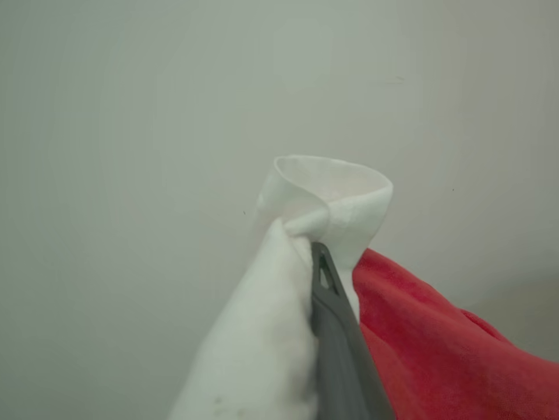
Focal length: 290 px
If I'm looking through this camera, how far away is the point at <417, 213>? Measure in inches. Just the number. 27.9
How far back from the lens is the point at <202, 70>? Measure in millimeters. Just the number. 645
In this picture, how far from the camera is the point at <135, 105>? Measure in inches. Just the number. 25.3
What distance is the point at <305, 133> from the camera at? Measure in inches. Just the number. 26.5
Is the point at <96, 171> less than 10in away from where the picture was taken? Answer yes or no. no
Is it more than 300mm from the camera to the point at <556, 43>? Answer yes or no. yes
